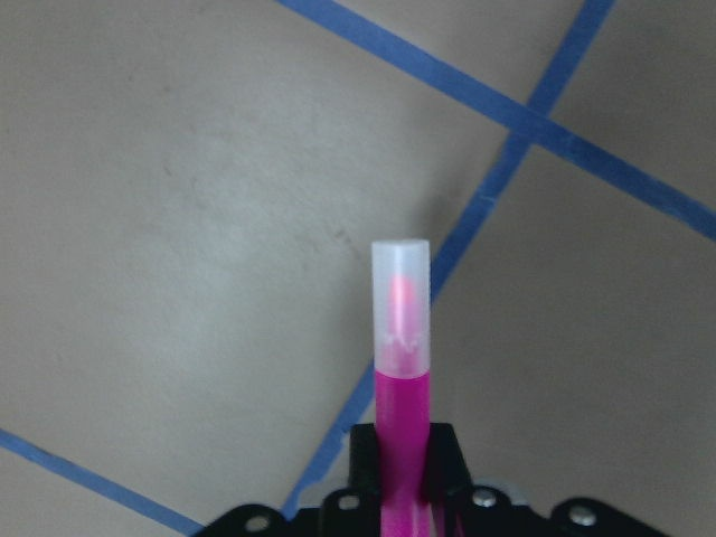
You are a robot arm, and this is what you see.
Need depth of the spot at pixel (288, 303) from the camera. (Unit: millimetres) Somewhere near 222 mm.
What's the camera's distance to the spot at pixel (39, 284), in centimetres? It's about 22.8 cm away.
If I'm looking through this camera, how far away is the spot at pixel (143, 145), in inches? 8.3 in, roughly.
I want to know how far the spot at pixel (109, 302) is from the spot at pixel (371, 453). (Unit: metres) Close to 0.149 m.
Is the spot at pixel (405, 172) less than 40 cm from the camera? yes
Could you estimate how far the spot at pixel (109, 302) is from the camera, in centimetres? It's 22.8 cm away.
